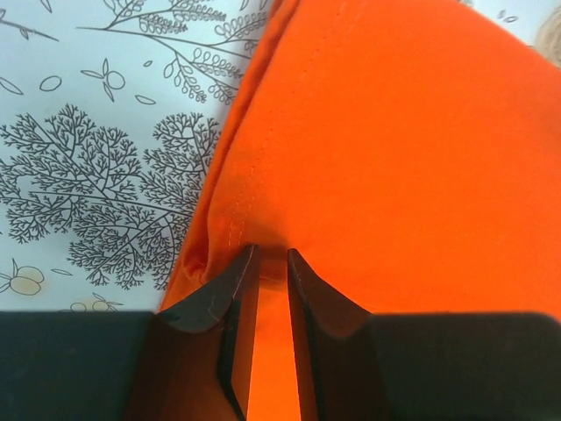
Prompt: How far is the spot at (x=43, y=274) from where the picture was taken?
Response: 0.139 meters.

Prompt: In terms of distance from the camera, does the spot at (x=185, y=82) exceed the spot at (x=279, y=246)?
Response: No.

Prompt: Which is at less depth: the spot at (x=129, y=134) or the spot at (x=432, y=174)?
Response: The spot at (x=129, y=134).

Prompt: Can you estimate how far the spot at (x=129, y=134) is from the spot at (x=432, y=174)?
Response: 0.128 meters.

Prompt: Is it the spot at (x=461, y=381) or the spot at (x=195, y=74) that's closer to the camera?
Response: The spot at (x=461, y=381).

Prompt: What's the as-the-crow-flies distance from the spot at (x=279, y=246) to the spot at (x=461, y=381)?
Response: 0.126 meters.

